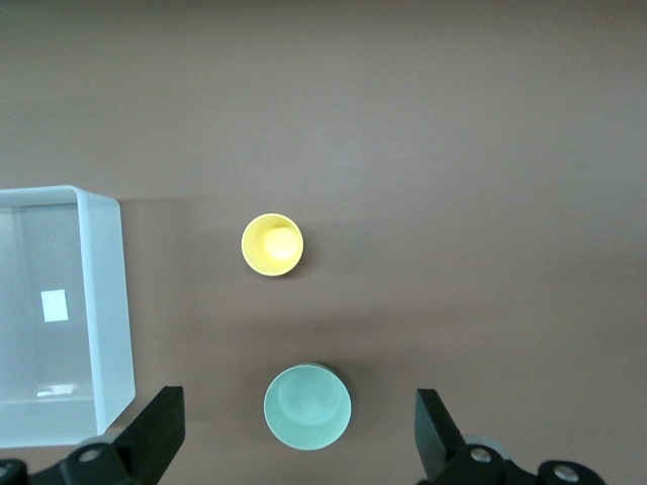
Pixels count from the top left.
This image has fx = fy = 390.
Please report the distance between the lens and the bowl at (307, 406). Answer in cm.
Close to 58.3 cm.
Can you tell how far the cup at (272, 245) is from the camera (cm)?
Maybe 56.3 cm.
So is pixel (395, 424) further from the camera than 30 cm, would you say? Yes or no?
Yes.
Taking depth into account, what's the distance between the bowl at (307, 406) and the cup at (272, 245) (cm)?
About 24.7 cm.
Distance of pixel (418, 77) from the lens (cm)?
Estimated at 54.7 cm.
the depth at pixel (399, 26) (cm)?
54.3 cm or so.
